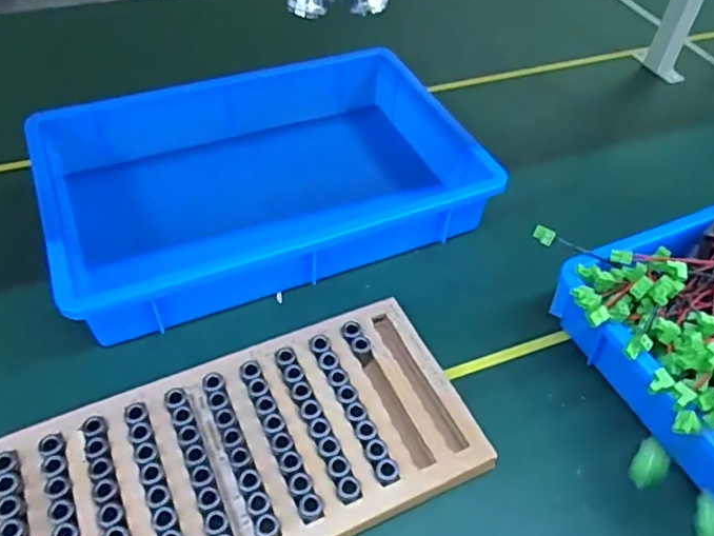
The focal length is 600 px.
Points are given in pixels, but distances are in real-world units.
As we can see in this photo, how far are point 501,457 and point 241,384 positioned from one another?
22.2 cm

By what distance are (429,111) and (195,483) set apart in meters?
0.462

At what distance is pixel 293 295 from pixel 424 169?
0.769ft

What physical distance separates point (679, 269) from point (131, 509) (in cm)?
46.7

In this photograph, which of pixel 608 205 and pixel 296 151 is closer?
pixel 608 205

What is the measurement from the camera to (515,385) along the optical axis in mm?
537

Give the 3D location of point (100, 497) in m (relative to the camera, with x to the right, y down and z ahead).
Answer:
(-0.180, 0.162, 0.430)

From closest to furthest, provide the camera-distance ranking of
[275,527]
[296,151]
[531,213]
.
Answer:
[275,527]
[531,213]
[296,151]

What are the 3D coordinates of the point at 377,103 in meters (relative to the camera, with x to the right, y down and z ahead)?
(0.027, -0.218, 0.799)

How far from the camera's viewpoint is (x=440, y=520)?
460 millimetres

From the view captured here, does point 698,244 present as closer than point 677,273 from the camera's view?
No

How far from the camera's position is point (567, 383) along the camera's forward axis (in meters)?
0.536

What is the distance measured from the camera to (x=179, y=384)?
1.634 feet

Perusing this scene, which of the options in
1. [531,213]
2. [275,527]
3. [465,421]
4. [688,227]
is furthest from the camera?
[531,213]

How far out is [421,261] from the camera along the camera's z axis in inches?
24.94

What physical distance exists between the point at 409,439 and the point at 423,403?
3.7 cm

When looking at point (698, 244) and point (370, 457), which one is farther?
point (698, 244)

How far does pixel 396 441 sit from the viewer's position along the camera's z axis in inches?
18.54

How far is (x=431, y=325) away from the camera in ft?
1.927

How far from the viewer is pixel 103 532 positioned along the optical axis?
1.361 ft

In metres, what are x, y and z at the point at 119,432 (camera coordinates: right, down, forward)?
(-0.181, 0.125, 0.465)

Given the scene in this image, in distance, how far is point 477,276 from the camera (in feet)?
2.054

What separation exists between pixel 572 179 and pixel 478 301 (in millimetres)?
235
